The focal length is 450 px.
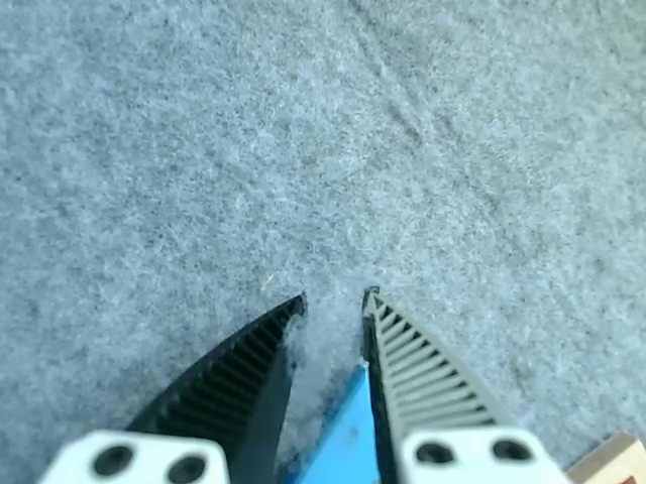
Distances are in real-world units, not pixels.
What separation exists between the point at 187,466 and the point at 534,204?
145mm

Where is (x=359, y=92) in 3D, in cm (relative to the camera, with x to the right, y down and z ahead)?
(1.2, -5.0, 15.1)

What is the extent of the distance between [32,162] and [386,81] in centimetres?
11.0

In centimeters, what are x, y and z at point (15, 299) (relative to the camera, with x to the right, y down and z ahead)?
(-8.2, 1.6, 12.3)

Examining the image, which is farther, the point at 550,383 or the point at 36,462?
the point at 550,383

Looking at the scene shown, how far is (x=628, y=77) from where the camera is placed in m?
0.181

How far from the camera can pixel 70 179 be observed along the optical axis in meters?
0.128

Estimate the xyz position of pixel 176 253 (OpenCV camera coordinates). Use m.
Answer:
(-0.043, 0.003, 0.134)

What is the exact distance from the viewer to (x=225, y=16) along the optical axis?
0.141 metres

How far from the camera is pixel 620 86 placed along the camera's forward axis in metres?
0.179

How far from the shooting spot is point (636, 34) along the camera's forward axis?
18.3cm

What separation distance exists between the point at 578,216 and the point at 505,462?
127 mm

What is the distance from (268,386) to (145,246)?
6.0 centimetres

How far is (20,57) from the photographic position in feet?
0.415

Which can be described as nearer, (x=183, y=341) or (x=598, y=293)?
(x=183, y=341)

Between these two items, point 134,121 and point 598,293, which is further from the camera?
point 598,293

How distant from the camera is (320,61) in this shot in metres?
0.149

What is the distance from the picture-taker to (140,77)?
0.134 meters

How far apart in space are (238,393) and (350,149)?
8.7cm

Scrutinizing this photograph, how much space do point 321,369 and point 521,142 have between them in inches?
4.22

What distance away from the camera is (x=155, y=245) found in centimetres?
13.3
